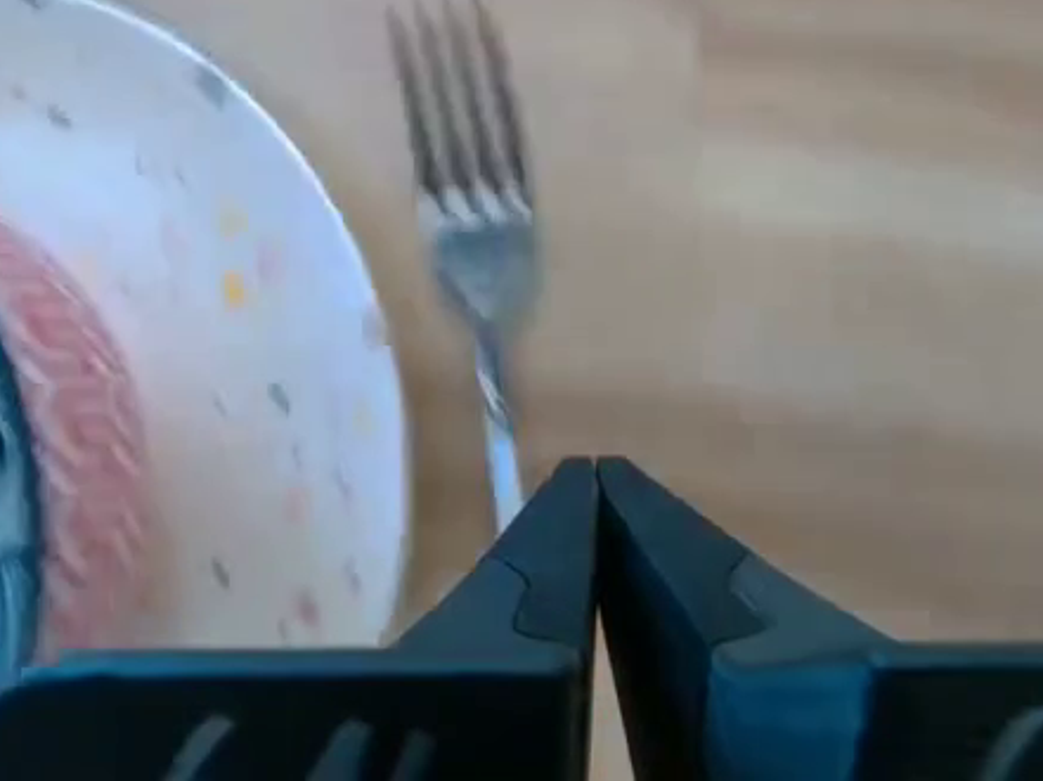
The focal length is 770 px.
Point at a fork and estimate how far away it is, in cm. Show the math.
Pixel: (452, 72)
Opposite edges: (434, 270), (539, 253)
Size in the image = sqrt((539 - 434)**2 + (270 - 253)**2) = 106 px
Actual size ~ 2.2 cm
Distance = focal length * actual size / size in the image = 770 * 2.2 / 106 = 16.0 cm
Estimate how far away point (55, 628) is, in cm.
16.1
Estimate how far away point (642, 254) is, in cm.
15.3
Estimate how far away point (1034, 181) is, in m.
0.14
